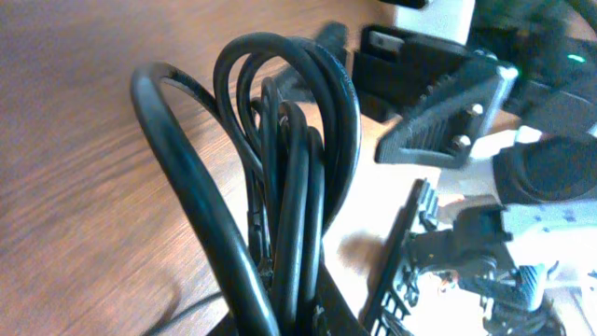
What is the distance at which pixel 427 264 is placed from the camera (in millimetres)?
466

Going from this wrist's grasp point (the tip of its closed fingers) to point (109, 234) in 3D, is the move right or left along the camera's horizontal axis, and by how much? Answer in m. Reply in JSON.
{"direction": "left", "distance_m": 0.151}

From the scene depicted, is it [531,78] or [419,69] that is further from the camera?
[531,78]

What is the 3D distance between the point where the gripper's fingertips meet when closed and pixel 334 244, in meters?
0.331

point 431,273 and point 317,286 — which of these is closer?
point 317,286

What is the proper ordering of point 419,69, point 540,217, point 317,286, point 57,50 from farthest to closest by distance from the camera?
point 540,217 → point 57,50 → point 419,69 → point 317,286

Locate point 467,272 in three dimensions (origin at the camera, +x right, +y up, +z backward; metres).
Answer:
(0.234, -0.143, -0.416)

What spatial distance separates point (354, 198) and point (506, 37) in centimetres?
29.6

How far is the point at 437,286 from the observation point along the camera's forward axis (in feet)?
1.737

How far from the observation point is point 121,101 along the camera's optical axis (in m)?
0.278

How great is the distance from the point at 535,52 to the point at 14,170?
15.39 inches

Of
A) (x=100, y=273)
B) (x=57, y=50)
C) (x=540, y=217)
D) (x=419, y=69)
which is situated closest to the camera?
(x=419, y=69)

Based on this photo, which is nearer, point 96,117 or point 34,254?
point 34,254

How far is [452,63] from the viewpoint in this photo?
181mm

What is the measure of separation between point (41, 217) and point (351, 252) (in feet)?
1.150

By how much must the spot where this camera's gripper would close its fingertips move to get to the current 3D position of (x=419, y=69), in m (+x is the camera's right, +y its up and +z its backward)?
(0.082, 0.100, -0.107)

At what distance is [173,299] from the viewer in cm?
25.8

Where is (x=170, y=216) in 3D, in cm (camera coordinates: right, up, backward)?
(-11.8, -4.4, -27.7)

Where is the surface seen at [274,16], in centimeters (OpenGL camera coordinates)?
(-3.9, 24.1, -47.8)

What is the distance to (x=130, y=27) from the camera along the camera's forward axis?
1.002 ft

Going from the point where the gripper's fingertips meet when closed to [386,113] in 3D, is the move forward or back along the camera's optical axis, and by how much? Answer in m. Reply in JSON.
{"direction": "forward", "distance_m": 0.141}

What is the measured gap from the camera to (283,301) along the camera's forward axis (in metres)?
0.068

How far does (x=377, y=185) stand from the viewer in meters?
0.535

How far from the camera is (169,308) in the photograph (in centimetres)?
25.4

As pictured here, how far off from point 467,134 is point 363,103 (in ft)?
0.306

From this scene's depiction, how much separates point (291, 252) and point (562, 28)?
0.884 ft

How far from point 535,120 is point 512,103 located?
24mm
